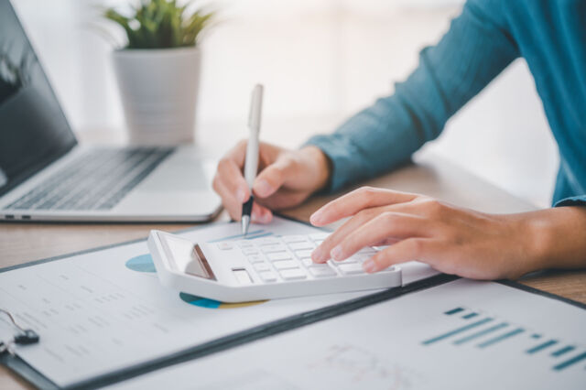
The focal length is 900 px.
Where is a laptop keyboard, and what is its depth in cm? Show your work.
Location: (93, 180)
Opposite edges: (5, 208), (172, 151)
Size in the image = sqrt((172 - 5)**2 + (208 - 151)**2) = 176 px
Physical size ~ 17.8 cm
Depth = focal length * physical size / size in the image = 900 * 17.8 / 176 = 91.0 cm
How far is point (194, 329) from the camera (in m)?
0.591
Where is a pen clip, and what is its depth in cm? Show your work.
Location: (255, 107)
Opposite edges: (253, 129), (258, 84)
Size in the image = sqrt((258 - 253)**2 + (129 - 84)**2) = 45 px
Physical size ~ 4.0 cm
Depth = focal length * physical size / size in the image = 900 * 4.0 / 45 = 80.0 cm
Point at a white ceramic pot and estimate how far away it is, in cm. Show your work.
Location: (158, 93)
Opposite edges: (153, 49), (165, 145)
Size in the image = sqrt((165 - 153)**2 + (145 - 49)**2) = 97 px
Physical size ~ 11.6 cm
Depth = focal length * physical size / size in the image = 900 * 11.6 / 97 = 107.6 cm
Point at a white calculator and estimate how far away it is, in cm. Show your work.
Location: (260, 268)
Opposite edges: (154, 261), (399, 276)
Size in the image = sqrt((399 - 154)**2 + (276 - 261)**2) = 245 px
Physical size ~ 17.5 cm
Depth = focal length * physical size / size in the image = 900 * 17.5 / 245 = 64.3 cm
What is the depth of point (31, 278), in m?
0.664
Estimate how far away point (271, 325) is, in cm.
59.3
